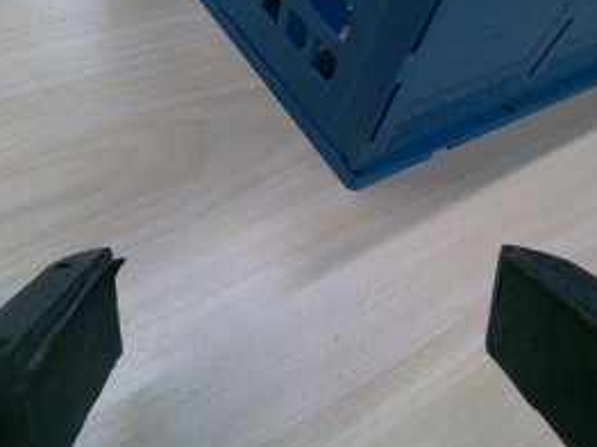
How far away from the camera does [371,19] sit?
0.142m

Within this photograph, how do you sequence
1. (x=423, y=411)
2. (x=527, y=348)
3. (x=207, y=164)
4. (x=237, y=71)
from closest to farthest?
(x=527, y=348)
(x=423, y=411)
(x=207, y=164)
(x=237, y=71)

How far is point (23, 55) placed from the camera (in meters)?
0.184

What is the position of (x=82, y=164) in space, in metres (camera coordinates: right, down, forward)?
(-0.074, -0.020, 0.163)

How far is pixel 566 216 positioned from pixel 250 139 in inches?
4.89

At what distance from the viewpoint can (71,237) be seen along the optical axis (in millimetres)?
149

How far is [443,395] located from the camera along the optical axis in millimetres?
147

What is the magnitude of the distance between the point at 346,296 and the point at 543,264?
8.3 centimetres

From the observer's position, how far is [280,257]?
16.0 centimetres

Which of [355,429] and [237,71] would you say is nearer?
[355,429]

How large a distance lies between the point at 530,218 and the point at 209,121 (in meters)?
0.126

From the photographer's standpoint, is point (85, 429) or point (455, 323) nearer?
point (85, 429)

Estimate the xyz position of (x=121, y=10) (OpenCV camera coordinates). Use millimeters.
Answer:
(-76, -91, 208)

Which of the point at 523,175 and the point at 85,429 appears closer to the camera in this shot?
the point at 85,429

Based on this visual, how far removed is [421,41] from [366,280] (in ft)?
0.239

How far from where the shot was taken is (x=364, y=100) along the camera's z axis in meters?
0.157

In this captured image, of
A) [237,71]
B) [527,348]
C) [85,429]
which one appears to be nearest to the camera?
[527,348]

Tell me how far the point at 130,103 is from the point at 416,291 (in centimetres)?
12.3

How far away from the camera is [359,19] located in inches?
5.75

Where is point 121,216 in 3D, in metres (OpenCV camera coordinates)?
(-0.058, -0.002, 0.156)

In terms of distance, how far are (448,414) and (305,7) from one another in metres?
0.135

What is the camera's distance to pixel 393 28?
0.136 metres

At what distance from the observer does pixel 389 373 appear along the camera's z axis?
14.7 centimetres
